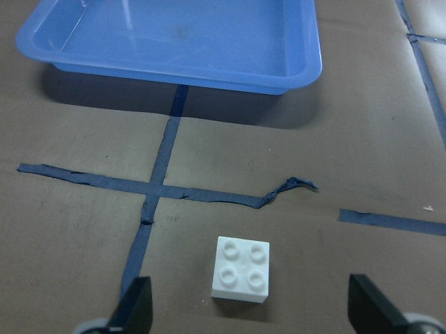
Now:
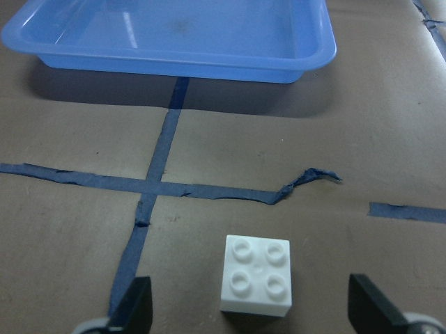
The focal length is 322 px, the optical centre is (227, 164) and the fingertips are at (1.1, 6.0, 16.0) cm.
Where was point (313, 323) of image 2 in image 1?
[285, 309]
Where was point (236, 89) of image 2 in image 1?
[230, 98]
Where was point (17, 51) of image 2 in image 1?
[33, 58]
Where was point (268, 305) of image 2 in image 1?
[250, 295]
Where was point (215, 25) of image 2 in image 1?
[213, 32]
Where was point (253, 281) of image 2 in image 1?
[238, 275]
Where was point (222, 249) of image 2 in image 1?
[214, 246]
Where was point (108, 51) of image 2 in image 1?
[115, 62]
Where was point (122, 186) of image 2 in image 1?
[129, 187]
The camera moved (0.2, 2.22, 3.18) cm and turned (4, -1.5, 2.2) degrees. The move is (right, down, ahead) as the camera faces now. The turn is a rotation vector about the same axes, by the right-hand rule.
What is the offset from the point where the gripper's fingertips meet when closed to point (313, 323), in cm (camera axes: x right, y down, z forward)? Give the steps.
In image 1: (285, 309)
Lens distortion: small, but the parallax is too slight for a reliable depth
Estimated depth ≈ 15.5 cm
Right of the camera = (x - centre x) * depth / focal length = (313 - 227) * 15.5 / 322 = 4.1 cm
Down from the camera = (y - centre y) * depth / focal length = (323 - 164) * 15.5 / 322 = 7.7 cm
Offset = (right, down, depth) - fingertips = (4.1, 7.7, 15.5) - (1.1, 6.0, 16.0) = (3.0, 1.7, -0.5) cm
Would closing now pinch that exact spot? maybe
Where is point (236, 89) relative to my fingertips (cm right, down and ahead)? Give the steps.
In image 1: (230, 98)
Lens distortion: small
Corrected for the turn = (230, 98) rotated by (-4, 1.5, -2.2) degrees = (236, 121)
Shift in y = 121 - 89 = 32 px
Pixels from centre = 121 - 164 = -43 px
Depth = (focal length * move down - pixels from centre * move ahead) / shift = (322 * 2.22 - (-43) * 3.18) / 32 = (714.84 - (-136.74)) / 32 = 851.58 / 32 = 26.6 cm
Right of the camera = (x - centre x) * depth / focal length = (236 - 227) * 26.6 / 322 = 0.7 cm
Down from the camera = (y - centre y) * depth / focal length = (89 - 164) * 26.6 / 322 = -6.2 cm
Offset = (right, down, depth) - fingertips = (0.7, -6.2, 26.6) - (1.1, 6.0, 16.0) = (-0.4, -12.2, 10.6) cm
Would closing now pinch that exact spot? no
